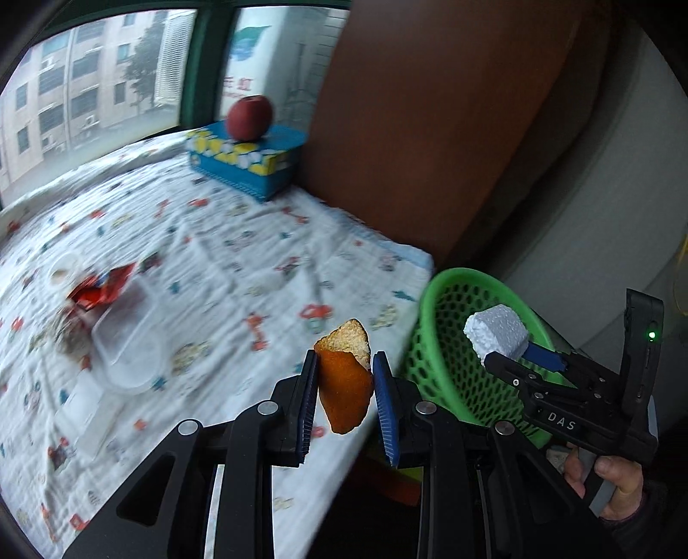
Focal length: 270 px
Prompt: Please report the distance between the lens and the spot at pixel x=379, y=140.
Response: ~13.5 inches

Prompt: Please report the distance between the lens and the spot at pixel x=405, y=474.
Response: ~14.9 inches

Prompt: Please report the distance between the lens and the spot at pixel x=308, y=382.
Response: ~3.7 inches

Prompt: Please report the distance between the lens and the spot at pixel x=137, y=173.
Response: ~15.5 inches

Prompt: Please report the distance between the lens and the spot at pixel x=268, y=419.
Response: ~2.8 inches

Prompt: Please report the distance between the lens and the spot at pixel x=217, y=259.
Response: ~12.5 inches

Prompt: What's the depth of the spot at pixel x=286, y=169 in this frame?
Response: ~16.2 inches

